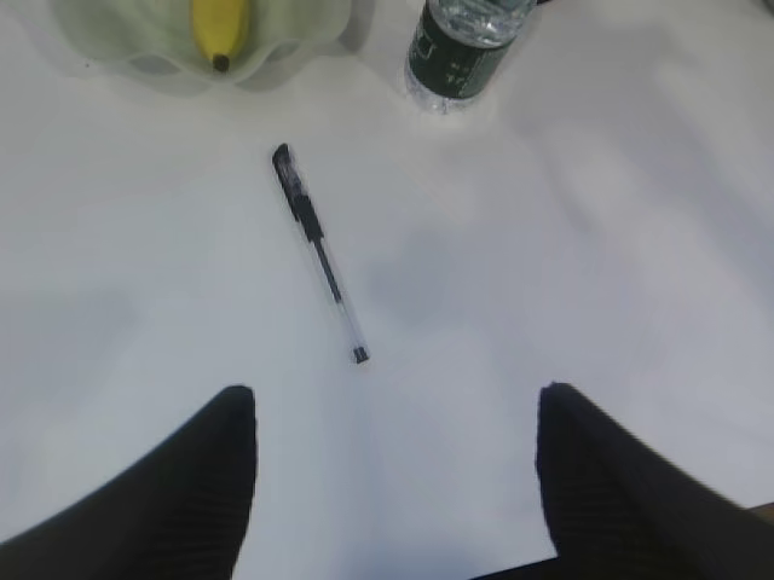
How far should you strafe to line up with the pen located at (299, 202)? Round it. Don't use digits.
six centimetres to the left

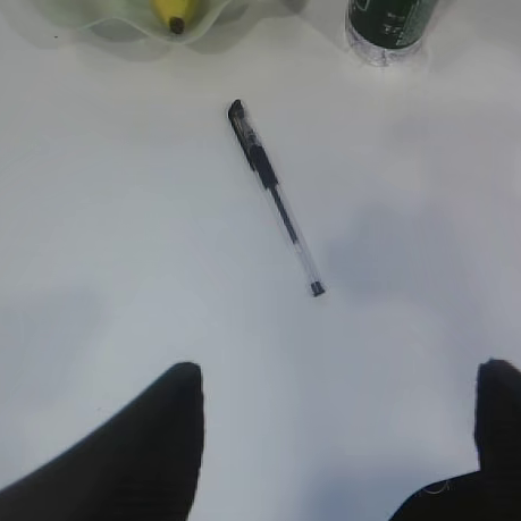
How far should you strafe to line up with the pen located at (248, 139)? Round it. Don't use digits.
six centimetres to the left

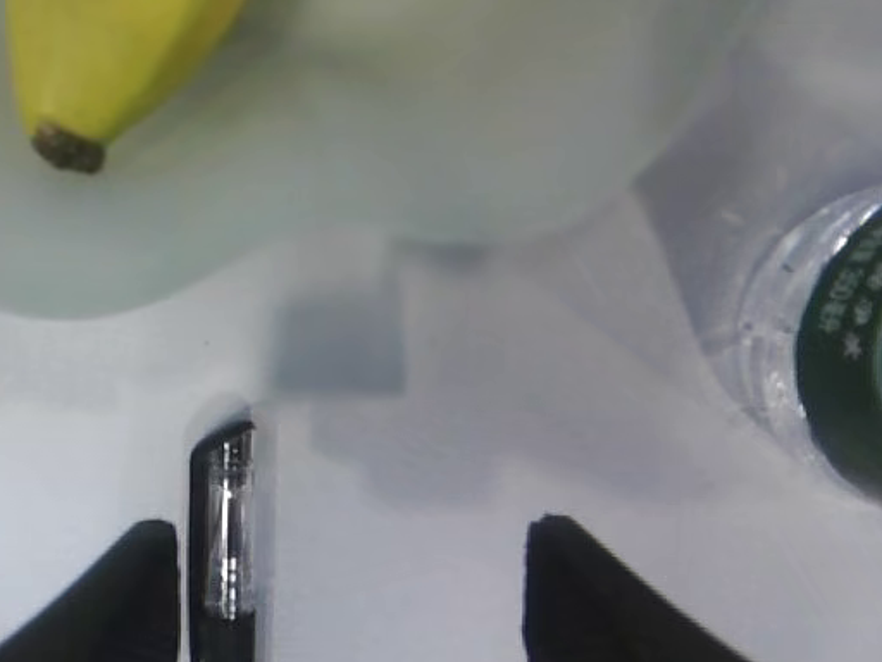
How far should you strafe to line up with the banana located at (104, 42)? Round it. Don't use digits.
three centimetres to the left

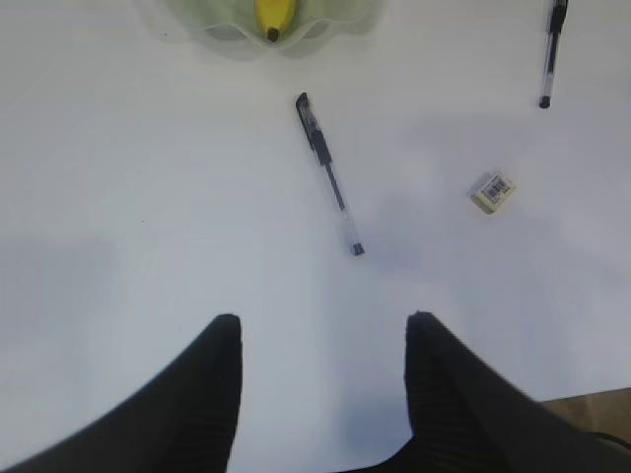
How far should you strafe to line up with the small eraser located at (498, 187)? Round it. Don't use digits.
fifteen centimetres to the right

